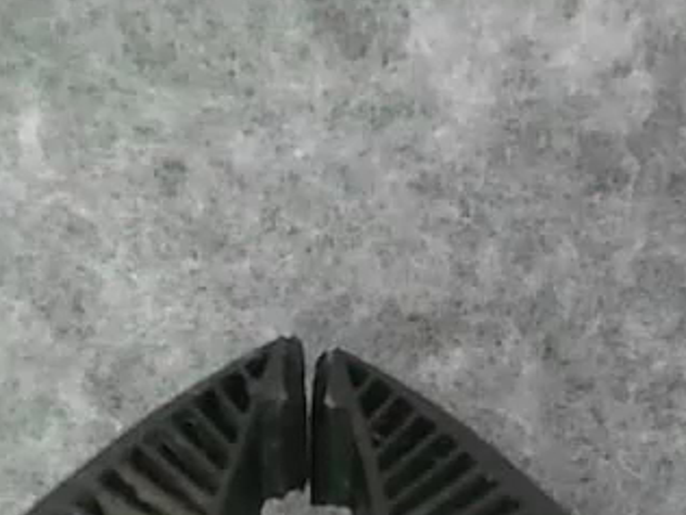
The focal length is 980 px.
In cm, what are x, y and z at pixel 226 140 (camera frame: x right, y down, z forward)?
(-1.6, -1.6, 13.6)

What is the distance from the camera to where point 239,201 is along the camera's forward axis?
13.6 cm

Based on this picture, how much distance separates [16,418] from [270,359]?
0.04 meters

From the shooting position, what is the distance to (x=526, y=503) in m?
0.10

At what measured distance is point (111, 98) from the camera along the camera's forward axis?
0.14 m

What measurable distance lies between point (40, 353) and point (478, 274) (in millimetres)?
61

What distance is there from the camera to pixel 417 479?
109 mm

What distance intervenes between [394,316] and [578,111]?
40 mm

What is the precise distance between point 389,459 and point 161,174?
0.169ft

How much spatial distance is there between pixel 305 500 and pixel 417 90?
5.9 centimetres

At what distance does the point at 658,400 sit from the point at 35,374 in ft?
0.28

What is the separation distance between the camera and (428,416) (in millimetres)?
112

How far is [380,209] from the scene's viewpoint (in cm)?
13.7

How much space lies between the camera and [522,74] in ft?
0.46

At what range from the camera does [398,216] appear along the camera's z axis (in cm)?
13.8

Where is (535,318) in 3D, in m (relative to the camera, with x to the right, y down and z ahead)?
(0.027, 0.009, 0.138)

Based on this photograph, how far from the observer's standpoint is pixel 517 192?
0.456 ft

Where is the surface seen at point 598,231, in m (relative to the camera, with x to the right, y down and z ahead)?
(0.037, -0.004, 0.140)
